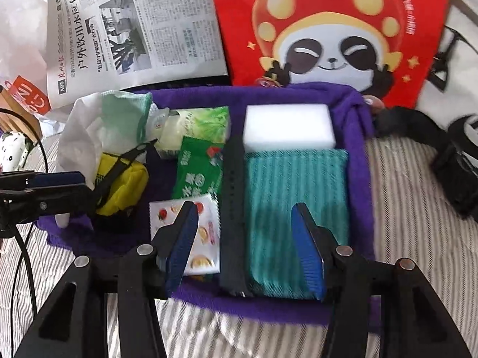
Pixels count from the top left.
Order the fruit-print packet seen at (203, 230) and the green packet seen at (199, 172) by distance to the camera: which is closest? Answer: The fruit-print packet
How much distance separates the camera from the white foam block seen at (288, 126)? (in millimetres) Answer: Around 196 millimetres
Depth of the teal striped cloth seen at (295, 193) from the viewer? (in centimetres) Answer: Around 16.3 centimetres
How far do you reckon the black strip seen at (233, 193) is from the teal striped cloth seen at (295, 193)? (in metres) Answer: Around 0.048 metres
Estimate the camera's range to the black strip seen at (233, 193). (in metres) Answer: Around 0.174 metres
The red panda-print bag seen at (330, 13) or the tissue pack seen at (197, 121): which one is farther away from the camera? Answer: The tissue pack
